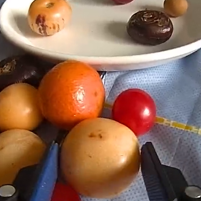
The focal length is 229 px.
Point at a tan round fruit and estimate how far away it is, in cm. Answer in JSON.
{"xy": [101, 158], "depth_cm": 10.7}
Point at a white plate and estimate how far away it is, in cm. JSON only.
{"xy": [95, 48], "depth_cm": 21.5}
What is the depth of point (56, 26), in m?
0.214
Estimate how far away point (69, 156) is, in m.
0.112
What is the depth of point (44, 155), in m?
0.102
